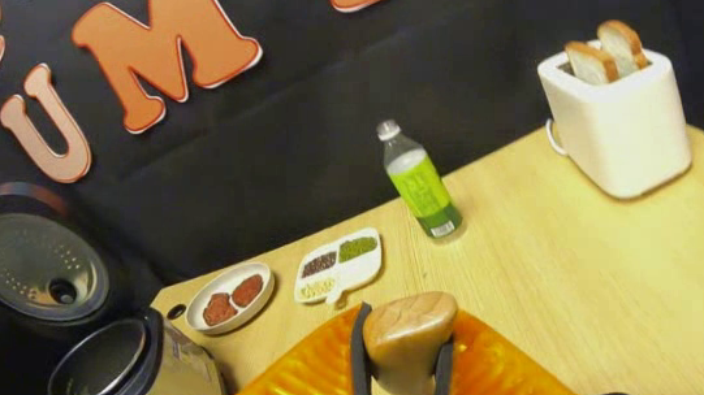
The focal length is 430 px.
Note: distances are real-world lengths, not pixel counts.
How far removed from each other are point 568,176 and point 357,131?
16.32 inches

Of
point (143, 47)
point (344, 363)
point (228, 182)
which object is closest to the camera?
point (344, 363)

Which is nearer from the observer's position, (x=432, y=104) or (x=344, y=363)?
(x=344, y=363)

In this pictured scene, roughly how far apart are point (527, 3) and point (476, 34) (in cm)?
12.5

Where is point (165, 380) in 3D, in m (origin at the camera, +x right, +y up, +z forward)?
(-0.208, -0.240, 0.392)

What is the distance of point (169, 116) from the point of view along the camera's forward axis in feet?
2.706

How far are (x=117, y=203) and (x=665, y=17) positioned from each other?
1.403 metres

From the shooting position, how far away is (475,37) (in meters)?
0.695

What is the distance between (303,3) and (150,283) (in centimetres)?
99.6

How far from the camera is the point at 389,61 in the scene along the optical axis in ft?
2.405

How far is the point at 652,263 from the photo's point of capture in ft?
1.131

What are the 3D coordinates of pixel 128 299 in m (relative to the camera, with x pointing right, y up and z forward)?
(-0.330, -0.185, 0.540)

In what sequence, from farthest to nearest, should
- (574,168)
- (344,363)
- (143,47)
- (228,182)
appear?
1. (228,182)
2. (143,47)
3. (574,168)
4. (344,363)

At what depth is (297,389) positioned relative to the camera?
0.100 meters

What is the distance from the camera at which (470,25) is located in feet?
2.244

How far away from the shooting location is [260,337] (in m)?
0.637

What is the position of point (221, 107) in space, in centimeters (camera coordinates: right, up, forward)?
(-27.0, 19.9, 80.5)

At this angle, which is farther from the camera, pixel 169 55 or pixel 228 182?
pixel 228 182

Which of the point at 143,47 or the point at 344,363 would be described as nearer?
the point at 344,363

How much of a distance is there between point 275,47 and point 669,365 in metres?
0.801

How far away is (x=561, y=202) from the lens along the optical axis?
0.530 meters

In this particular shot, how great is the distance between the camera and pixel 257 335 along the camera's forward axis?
25.40 inches

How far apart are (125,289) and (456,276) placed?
46.3 cm
